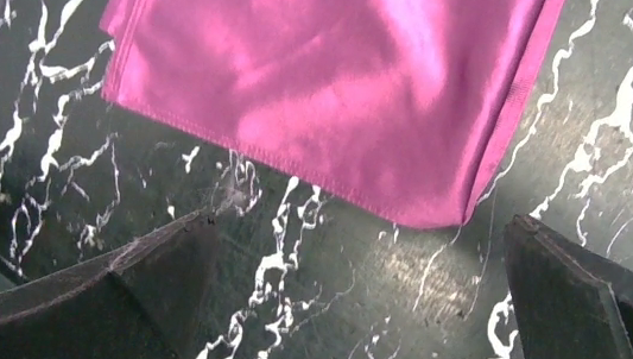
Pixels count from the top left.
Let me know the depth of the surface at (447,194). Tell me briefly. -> The surface at (447,194) sits 25.8 centimetres from the camera.
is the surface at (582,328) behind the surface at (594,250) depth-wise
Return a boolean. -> False
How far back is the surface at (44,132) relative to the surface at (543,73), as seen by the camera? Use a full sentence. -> Along the optical axis, the surface at (44,132) is offset behind the surface at (543,73) by 11.1 centimetres.
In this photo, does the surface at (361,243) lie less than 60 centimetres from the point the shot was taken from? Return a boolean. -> True
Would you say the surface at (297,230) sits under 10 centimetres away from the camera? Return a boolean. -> False
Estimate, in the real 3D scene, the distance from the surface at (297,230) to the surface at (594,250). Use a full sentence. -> Between the surface at (297,230) and the surface at (594,250), the distance is 16.1 centimetres.
